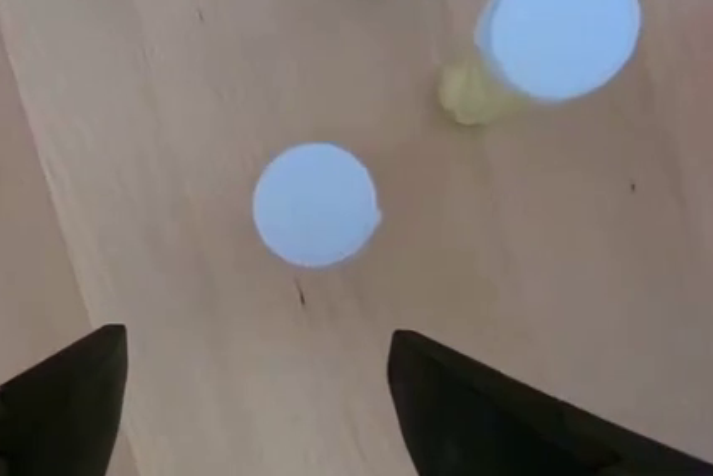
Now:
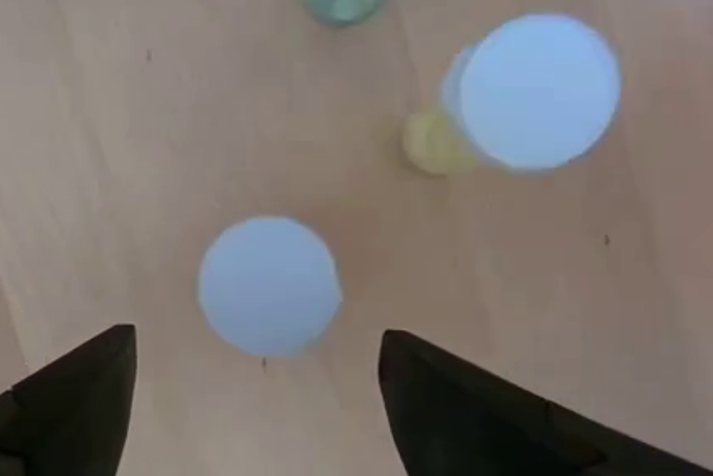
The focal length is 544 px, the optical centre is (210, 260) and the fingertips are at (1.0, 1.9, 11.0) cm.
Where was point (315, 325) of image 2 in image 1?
[356, 240]
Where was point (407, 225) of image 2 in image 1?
[441, 171]
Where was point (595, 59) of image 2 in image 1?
out of view
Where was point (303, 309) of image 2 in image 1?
[344, 223]
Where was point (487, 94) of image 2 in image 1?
[518, 28]
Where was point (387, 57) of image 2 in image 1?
[424, 14]
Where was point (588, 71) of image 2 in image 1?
[609, 3]
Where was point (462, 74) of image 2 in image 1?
[494, 15]
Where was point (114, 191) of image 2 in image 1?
[170, 137]
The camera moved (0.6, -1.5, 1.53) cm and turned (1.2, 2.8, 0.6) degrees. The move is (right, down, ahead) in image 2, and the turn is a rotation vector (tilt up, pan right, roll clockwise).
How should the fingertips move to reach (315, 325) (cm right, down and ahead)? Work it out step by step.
Match in image 1: (356, 240)
Lens distortion: small
Corrected for the turn = (356, 240) rotated by (-1.2, -2.8, -0.6) degrees = (328, 250)
Disparity in y = 250 - 325 = -75 px
Pixels from centre = 250 - 260 = -10 px
Depth = (focal length * move down - pixels from centre * move ahead) / disparity = (544 * (-1.5) - (-10) * 1.53) / (-75) = (-816 - (-15.3)) / (-75) = -800.7 / (-75) = 10.7 cm
Right of the camera = (x - centre x) * depth / focal length = (315 - 210) * 10.7 / 544 = 2.1 cm
Down from the camera = (y - centre y) * depth / focal length = (325 - 260) * 10.7 / 544 = 1.3 cm
From the fingertips = (right, down, depth) - fingertips = (2.1, 1.3, 10.7) - (1.0, 1.9, 11.0) = (1.1, -0.6, -0.3) cm
Between the fingers? yes
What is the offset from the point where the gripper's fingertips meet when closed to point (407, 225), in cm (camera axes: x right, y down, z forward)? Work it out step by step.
Match in image 1: (441, 171)
Lens distortion: small
Corrected for the turn = (441, 171) rotated by (-1.2, -2.8, -0.6) degrees = (409, 182)
Disparity in y = 182 - 225 = -43 px
Pixels from centre = 182 - 260 = -78 px
Depth = (focal length * move down - pixels from centre * move ahead) / disparity = (544 * (-1.5) - (-78) * 1.53) / (-43) = (-816 - (-119.34)) / (-43) = -696.66 / (-43) = 16.2 cm
Right of the camera = (x - centre x) * depth / focal length = (407 - 210) * 16.2 / 544 = 5.9 cm
Down from the camera = (y - centre y) * depth / focal length = (225 - 260) * 16.2 / 544 = -1.0 cm
From the fingertips = (right, down, depth) - fingertips = (5.9, -1.0, 16.2) - (1.0, 1.9, 11.0) = (4.9, -2.9, 5.2) cm
Between the fingers? no
